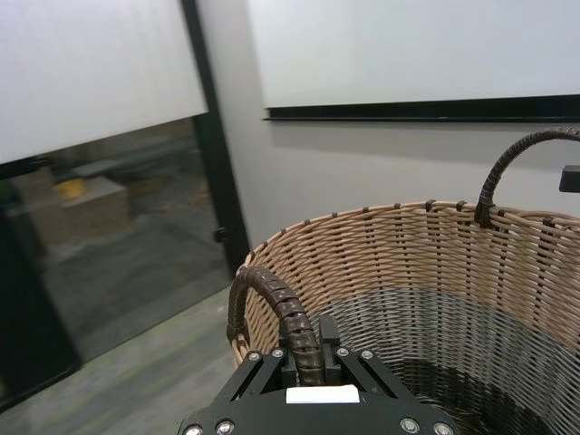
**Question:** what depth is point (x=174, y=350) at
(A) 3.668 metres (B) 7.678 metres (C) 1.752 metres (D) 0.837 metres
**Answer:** (C)

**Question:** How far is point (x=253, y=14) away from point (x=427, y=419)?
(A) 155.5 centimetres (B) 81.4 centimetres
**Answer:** (A)

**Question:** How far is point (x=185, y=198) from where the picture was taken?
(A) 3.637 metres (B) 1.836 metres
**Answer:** (B)

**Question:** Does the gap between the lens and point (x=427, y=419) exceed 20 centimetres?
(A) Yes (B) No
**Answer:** (B)

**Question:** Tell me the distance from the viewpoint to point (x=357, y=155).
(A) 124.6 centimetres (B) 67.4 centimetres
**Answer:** (A)

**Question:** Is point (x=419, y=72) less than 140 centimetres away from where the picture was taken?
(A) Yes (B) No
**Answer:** (A)

